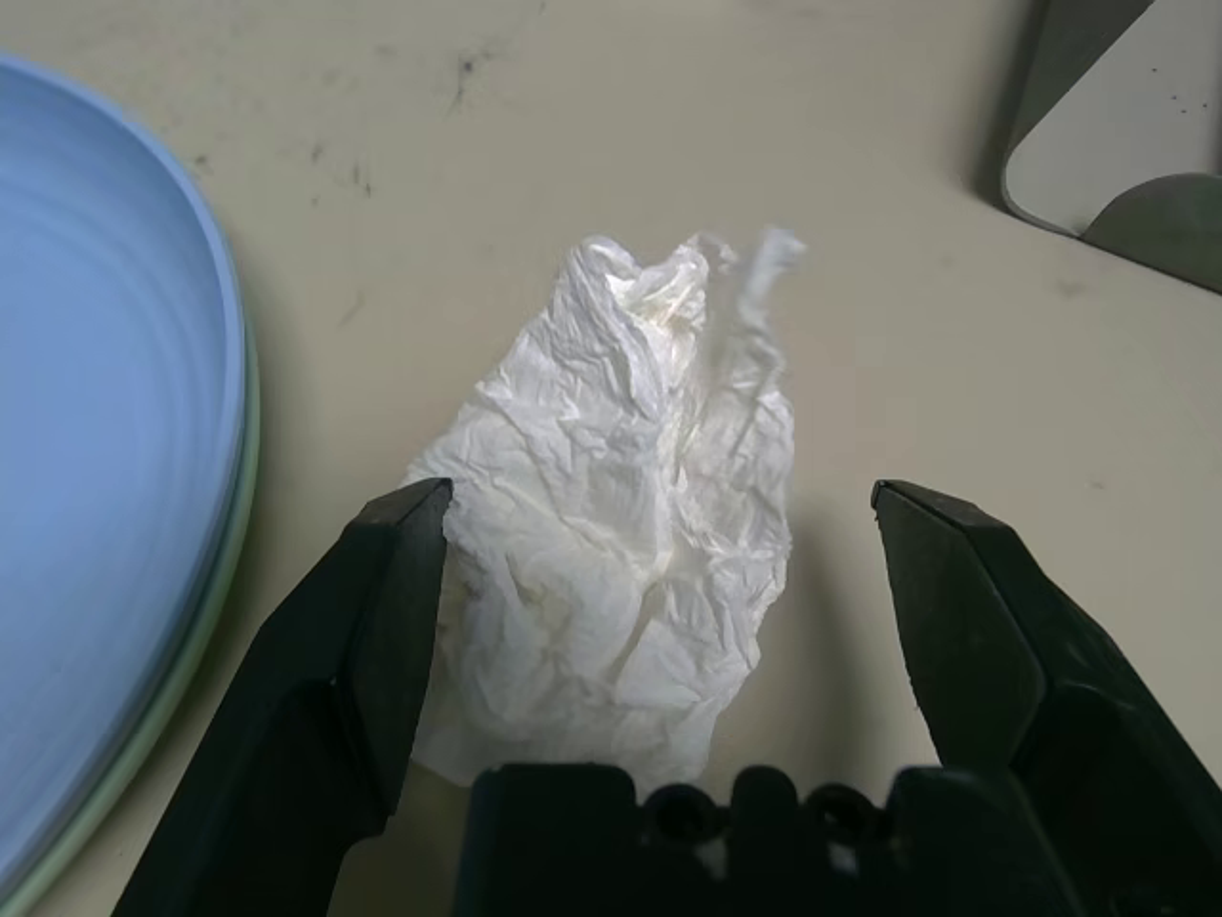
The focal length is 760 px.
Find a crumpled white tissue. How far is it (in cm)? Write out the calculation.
Location: (640, 518)
Endpoints: (452, 501), (786, 514)
Size in the image = √((786 − 452)² + (514 − 501)²) = 334 px
Real size ≈ 5.5 cm
Distance = focal length × real size / size in the image = 760 × 5.5 / 334 = 12.5 cm
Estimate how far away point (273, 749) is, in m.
0.070
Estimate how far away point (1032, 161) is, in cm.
20.0
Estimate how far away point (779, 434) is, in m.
0.130
